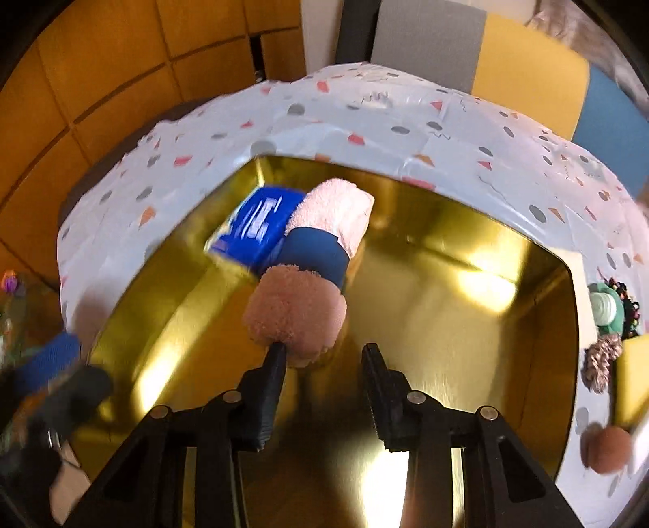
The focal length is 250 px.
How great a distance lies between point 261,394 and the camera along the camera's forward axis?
0.081 metres

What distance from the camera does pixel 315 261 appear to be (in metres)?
0.139

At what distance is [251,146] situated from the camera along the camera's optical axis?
0.850 feet

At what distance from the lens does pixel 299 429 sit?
0.129m

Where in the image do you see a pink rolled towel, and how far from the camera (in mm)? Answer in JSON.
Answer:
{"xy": [325, 227], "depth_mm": 148}

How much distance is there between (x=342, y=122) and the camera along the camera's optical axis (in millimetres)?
308

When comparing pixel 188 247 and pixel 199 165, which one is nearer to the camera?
pixel 188 247

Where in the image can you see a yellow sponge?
[633,377]

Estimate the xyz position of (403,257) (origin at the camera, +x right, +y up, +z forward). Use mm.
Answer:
(63, 20, 186)

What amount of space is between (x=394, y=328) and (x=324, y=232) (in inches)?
3.01

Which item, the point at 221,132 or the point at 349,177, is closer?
the point at 349,177

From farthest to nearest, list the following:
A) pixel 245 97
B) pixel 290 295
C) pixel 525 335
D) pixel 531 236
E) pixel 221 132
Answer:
pixel 245 97, pixel 221 132, pixel 531 236, pixel 525 335, pixel 290 295

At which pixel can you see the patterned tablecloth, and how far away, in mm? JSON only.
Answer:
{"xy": [406, 122], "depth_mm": 326}

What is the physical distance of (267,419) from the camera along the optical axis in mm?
75

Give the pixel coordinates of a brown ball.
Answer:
(609, 449)

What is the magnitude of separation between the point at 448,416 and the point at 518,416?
12.2cm

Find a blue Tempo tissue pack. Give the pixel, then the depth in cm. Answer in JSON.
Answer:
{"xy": [256, 227], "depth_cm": 16.7}

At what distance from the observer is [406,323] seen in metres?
0.160

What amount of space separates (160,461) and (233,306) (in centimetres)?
13.4

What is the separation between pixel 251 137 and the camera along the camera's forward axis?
302mm

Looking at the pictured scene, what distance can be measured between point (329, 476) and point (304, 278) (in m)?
0.116

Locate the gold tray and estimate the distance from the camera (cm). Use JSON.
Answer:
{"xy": [467, 252], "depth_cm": 17.2}

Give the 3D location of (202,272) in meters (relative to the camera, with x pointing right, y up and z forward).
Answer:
(-0.097, 0.009, 0.186)
